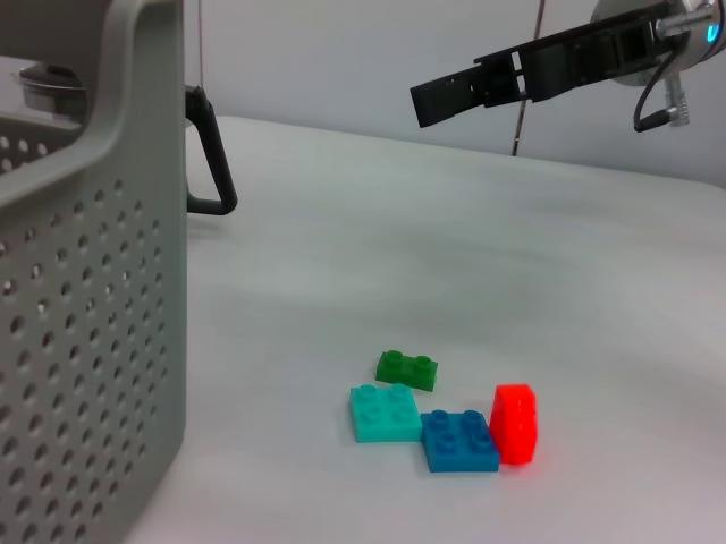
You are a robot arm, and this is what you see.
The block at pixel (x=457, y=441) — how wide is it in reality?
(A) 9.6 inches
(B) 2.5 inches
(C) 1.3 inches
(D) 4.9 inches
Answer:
C
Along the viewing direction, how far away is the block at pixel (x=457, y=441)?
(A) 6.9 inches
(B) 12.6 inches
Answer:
B
